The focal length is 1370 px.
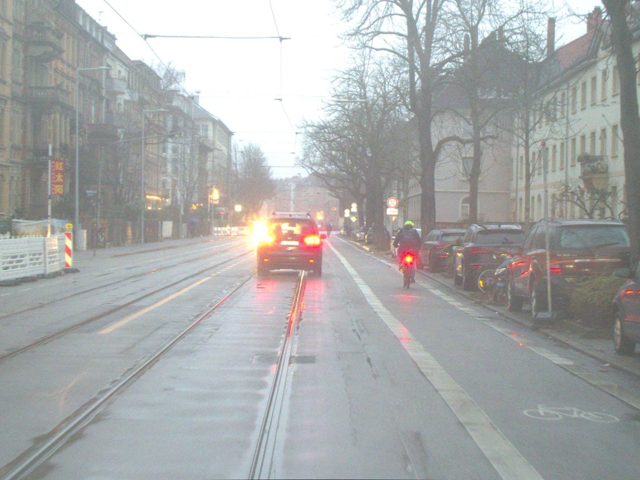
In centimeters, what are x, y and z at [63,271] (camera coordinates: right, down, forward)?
(-689, 85, 3678)

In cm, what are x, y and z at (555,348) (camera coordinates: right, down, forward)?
(332, 152, 1933)

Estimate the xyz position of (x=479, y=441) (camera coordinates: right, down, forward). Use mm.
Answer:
(1169, 1472, 10099)

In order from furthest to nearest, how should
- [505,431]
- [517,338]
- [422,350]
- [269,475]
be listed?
1. [517,338]
2. [422,350]
3. [505,431]
4. [269,475]

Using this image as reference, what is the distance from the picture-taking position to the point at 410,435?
1025cm

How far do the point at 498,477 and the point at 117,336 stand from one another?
10.2m

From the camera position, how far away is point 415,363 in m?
15.6

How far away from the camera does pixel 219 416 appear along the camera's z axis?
10859mm

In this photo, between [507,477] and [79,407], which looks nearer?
[507,477]

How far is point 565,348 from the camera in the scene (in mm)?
19429

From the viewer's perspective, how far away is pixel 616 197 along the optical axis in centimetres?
5952

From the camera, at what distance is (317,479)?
27.5 ft

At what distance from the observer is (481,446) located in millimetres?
9675

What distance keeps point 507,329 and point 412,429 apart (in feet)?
41.0

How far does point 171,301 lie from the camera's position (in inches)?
1017

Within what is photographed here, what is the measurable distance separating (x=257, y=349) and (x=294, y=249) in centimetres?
2161

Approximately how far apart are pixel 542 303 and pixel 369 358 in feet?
28.3

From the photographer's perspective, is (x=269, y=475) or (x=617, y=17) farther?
(x=617, y=17)

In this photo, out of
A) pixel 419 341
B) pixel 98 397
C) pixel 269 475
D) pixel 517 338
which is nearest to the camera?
pixel 269 475

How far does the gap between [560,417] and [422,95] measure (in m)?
43.5

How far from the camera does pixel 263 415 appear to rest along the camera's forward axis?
11033 millimetres

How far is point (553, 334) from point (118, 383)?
10.1 meters

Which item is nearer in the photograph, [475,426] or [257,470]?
[257,470]
